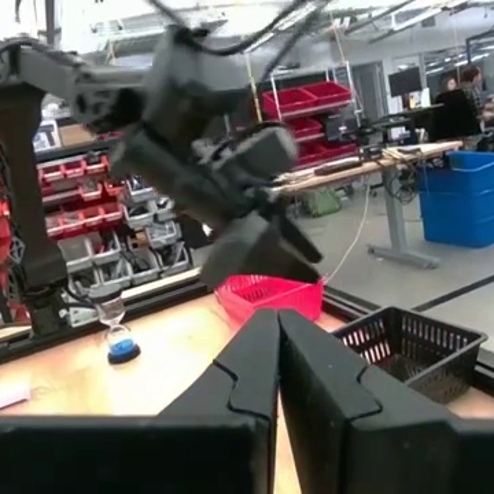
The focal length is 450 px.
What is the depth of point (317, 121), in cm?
462.2
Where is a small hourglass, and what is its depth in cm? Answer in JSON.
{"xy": [106, 295], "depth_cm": 58.7}
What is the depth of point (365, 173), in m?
2.57
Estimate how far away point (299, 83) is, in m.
4.78
